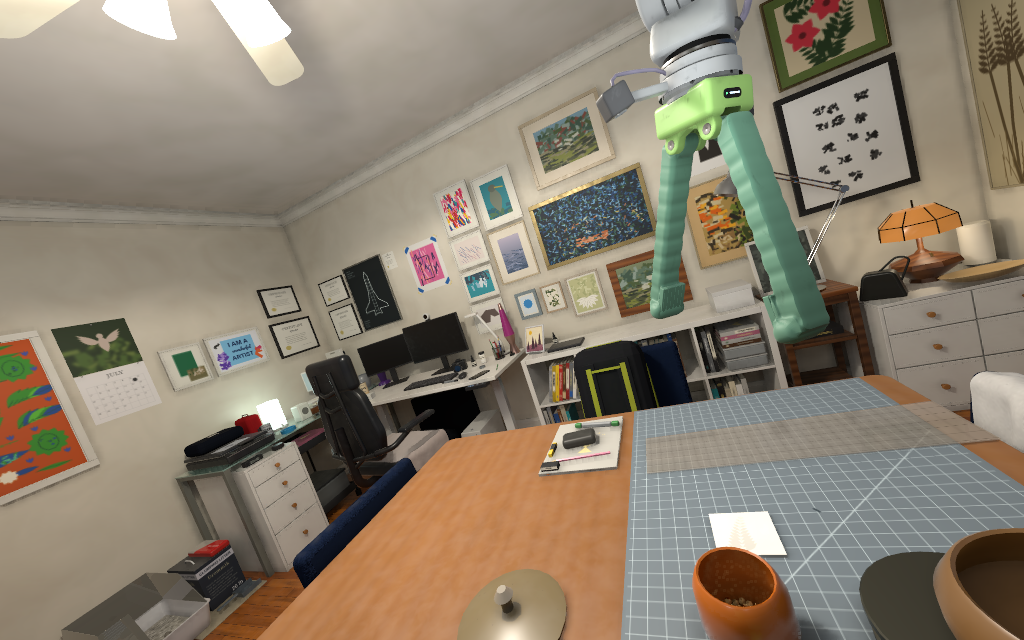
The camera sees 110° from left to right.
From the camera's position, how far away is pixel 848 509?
1.965ft

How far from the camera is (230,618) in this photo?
2.012 m

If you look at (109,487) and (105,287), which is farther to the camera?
(105,287)

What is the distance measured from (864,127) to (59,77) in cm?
377.3

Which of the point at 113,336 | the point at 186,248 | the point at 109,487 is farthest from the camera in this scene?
the point at 186,248

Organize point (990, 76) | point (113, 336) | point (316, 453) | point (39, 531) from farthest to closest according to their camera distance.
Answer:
point (316, 453) → point (113, 336) → point (39, 531) → point (990, 76)

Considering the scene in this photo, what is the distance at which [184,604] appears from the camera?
83.33 inches

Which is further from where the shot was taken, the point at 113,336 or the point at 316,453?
the point at 316,453

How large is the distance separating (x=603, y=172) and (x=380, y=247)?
2.005 meters

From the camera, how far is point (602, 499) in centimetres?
82.3

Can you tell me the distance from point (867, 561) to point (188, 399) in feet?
11.439

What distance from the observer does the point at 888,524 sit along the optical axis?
1.815 ft

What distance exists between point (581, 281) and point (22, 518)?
3.390 metres

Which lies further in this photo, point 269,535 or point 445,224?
point 445,224

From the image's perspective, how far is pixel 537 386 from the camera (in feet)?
8.742

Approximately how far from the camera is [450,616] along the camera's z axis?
650 millimetres

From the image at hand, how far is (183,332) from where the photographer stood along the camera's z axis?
265.2 centimetres

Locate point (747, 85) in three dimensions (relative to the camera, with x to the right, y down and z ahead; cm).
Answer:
(20.3, -20.3, 31.4)

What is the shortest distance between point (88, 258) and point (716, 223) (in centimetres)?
401.6

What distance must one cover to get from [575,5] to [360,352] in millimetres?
2863

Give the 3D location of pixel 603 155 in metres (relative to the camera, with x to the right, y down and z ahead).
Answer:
(0.626, -1.126, 2.485)

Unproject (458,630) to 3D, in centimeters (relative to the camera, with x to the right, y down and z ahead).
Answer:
(-9.0, 52.3, 61.1)

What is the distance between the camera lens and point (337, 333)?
11.950ft
